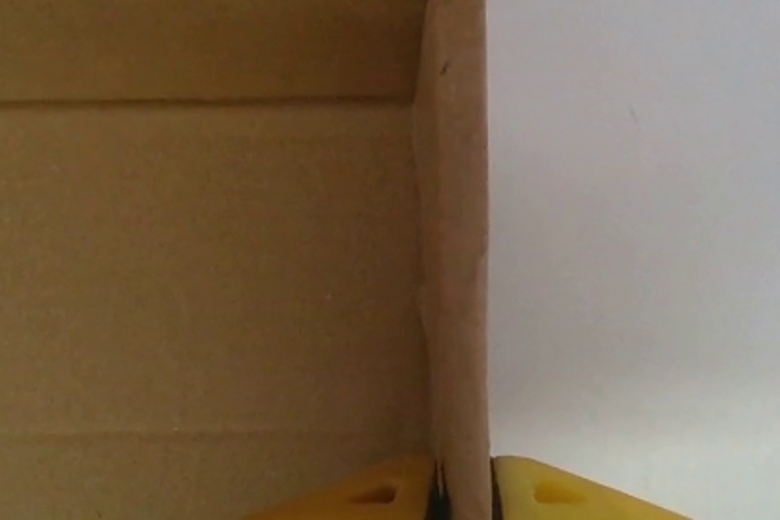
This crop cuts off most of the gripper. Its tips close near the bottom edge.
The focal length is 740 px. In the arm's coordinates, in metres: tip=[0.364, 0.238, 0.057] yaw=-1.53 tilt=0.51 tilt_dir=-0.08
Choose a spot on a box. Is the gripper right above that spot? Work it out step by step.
Box: at (170, 85)
Going straight down, the gripper lands at: (469, 500)
Offset right in the picture ≈ -0.048 m
Offset up in the picture ≈ 0.059 m
Picture right, in the arm's axes = (cos(yaw), sin(yaw)) = (cos(-1.53), sin(-1.53)) = (0.041, -0.999)
Picture up, in the arm's axes = (-sin(yaw), cos(yaw)) = (0.999, 0.041)
Move = offset right × picture right + offset up × picture up = -0.048 × (0.041, -0.999) + 0.059 × (0.999, 0.041) = (0.057, 0.050) m
Goal = tip + move = (0.364, 0.238) + (0.057, 0.050) = (0.421, 0.288) m
Distance to move = √(0.057² + 0.050²) = 0.076 m
Lined up (within 0.02 m)? 0.076 ≥ 0.02, so no
